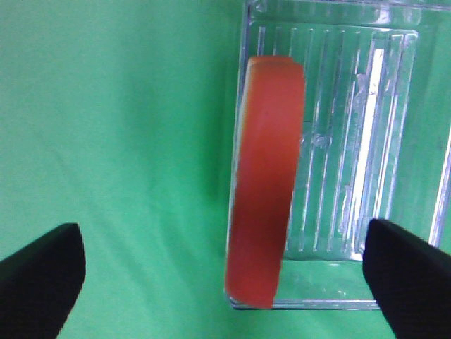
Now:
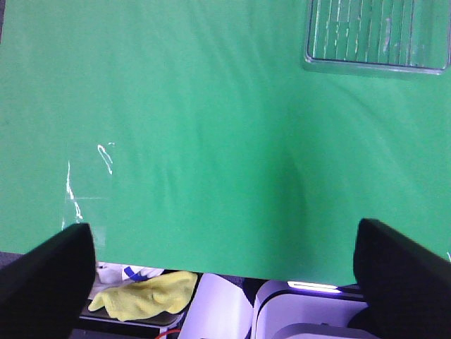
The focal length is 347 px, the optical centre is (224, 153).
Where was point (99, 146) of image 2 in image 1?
out of view
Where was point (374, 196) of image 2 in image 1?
out of view
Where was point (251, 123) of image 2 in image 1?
out of view
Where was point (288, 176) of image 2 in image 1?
out of view
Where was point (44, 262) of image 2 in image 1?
on the gripper
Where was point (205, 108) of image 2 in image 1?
[94, 327]
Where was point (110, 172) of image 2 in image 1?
out of view
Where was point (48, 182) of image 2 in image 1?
out of view
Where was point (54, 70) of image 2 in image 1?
out of view
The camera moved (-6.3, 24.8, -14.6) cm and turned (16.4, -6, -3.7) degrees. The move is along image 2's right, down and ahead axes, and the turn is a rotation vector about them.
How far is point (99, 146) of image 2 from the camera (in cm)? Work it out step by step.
Same point in image 1: out of view, so can't triangulate
Estimated depth: about 37.7 cm
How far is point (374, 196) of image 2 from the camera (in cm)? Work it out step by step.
Same point in image 1: out of view, so can't triangulate
Estimated depth: about 36.3 cm
